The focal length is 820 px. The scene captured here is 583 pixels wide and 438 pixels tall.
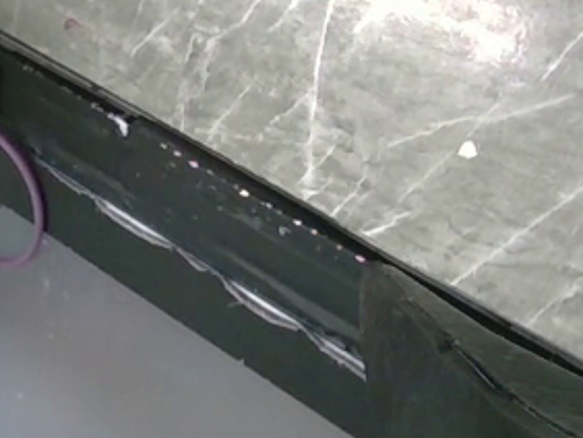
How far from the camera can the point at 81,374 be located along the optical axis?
632mm

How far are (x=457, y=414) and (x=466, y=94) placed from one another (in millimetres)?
319

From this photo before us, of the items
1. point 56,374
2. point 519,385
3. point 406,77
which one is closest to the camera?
point 519,385

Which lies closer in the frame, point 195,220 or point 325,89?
point 325,89

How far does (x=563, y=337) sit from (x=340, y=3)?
0.657 ft

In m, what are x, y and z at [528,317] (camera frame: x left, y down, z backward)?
(-0.117, 0.049, -0.427)

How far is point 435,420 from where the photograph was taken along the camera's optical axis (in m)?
0.109

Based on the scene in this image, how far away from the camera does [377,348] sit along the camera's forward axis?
0.469 ft

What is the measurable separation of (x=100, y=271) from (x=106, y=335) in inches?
2.12

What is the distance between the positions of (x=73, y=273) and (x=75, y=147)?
102mm

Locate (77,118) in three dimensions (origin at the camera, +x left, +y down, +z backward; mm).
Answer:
(146, -68, -538)

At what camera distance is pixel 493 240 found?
16.59 inches

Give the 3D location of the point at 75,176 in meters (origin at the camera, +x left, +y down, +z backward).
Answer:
(0.151, -0.030, -0.555)

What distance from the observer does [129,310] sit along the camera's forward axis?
0.575 metres

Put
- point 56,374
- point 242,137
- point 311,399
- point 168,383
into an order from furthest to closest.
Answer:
point 56,374 → point 168,383 → point 311,399 → point 242,137

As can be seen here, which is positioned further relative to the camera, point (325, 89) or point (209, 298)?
point (209, 298)

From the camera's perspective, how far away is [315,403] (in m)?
0.515

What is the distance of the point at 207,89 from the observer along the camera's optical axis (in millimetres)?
477

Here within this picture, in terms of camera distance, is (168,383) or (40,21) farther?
(168,383)

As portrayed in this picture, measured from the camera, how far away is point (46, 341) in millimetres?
642

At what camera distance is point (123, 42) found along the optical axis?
0.497 metres

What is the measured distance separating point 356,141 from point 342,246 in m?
0.064

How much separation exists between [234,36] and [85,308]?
25.5 centimetres
